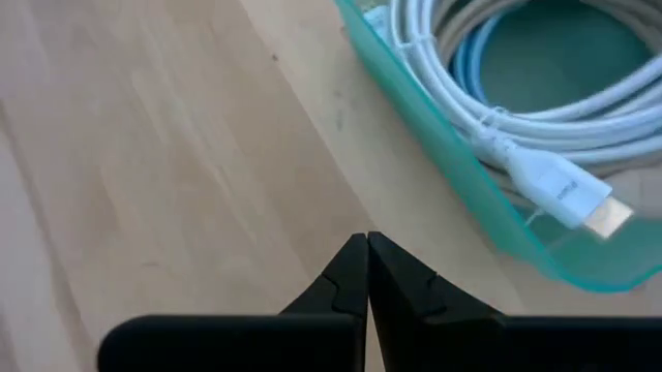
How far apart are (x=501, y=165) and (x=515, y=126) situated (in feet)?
0.06

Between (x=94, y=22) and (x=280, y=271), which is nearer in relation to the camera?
(x=280, y=271)

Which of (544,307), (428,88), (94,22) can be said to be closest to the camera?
(428,88)

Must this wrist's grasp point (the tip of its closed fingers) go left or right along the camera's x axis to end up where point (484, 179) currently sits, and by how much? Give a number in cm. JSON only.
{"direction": "right", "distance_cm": 5.2}

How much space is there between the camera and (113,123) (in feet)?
0.76

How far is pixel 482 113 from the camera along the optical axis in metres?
0.14

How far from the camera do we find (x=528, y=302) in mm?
177

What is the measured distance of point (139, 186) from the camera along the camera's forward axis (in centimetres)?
22.0

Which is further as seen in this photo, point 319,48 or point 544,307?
point 319,48

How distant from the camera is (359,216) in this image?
0.647ft

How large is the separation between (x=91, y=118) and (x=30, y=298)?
125 millimetres

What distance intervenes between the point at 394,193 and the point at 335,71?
0.09 meters

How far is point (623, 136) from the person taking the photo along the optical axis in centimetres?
12.5

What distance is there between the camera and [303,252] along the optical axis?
0.20 metres

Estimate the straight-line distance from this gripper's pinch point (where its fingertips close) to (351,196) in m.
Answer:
0.09

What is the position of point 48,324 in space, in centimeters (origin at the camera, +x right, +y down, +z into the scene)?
(-18.0, 8.6, 21.0)

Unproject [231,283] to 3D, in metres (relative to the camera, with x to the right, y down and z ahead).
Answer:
(-0.060, 0.057, 0.200)

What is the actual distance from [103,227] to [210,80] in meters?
0.12

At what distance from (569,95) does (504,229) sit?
0.10 meters

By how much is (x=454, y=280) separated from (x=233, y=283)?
5.02 inches

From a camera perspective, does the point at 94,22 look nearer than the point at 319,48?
No

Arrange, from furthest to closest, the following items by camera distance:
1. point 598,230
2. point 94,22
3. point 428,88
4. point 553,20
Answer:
1. point 94,22
2. point 553,20
3. point 428,88
4. point 598,230

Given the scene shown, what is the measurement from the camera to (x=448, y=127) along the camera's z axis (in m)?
0.14

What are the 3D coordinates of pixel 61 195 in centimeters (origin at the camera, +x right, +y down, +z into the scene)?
(-18.4, 0.5, 22.6)

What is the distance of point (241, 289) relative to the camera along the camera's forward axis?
198 mm

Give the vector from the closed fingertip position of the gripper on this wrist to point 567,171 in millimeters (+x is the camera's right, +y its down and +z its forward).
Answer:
(78, -25, 16)

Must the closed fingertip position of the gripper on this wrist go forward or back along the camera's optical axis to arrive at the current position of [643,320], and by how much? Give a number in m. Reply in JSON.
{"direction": "back", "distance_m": 0.074}
